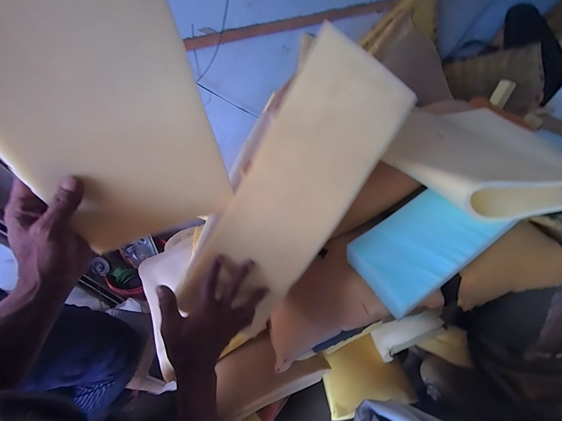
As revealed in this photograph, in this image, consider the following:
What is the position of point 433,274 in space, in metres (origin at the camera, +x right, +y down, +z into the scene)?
(0.292, 0.122, 0.470)

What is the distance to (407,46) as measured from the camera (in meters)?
1.177

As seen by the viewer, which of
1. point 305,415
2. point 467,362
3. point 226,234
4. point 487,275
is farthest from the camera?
point 305,415

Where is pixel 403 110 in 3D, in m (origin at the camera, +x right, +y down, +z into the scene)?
(0.183, -0.151, 0.368)

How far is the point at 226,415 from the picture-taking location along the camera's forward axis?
531 millimetres

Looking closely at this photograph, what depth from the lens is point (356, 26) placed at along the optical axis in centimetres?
112.7

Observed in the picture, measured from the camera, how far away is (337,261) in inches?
25.07

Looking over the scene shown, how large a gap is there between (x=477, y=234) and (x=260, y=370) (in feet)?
1.868

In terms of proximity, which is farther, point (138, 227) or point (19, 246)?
point (138, 227)

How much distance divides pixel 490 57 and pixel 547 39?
44.0 cm

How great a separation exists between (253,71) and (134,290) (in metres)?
1.079

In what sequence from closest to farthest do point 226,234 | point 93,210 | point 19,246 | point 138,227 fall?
point 19,246
point 93,210
point 138,227
point 226,234

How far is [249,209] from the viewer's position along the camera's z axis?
39.3 centimetres

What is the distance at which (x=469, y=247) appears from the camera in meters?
0.488

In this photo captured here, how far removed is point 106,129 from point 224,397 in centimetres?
58.4

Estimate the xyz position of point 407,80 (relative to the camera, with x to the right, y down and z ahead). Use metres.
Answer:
(0.659, -0.677, 1.278)

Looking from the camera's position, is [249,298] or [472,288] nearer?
[249,298]

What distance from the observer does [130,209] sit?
33.5cm

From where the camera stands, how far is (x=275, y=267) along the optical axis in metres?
0.427

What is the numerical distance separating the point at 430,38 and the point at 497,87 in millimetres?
563

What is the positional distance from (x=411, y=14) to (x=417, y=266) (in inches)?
47.21

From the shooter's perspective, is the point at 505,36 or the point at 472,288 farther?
the point at 505,36

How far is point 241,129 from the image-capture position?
1.156m
